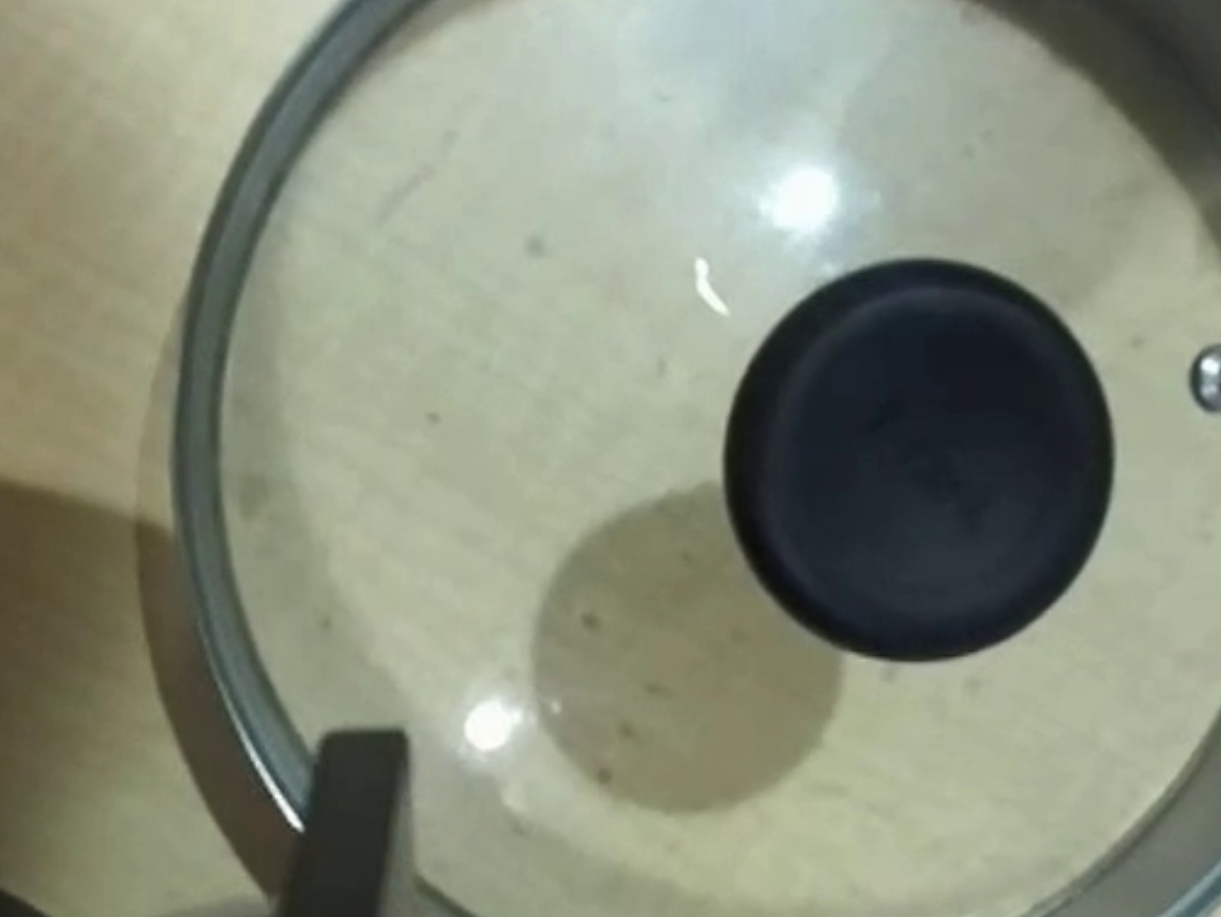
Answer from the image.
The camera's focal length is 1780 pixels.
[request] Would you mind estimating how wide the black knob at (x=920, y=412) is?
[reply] Roughly 5.5 centimeters
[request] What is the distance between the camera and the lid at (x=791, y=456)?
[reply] Roughly 24.8 centimeters
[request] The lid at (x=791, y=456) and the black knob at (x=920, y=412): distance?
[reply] Roughly 1.9 centimeters
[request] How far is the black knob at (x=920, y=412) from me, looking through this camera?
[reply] Roughly 24.9 centimeters
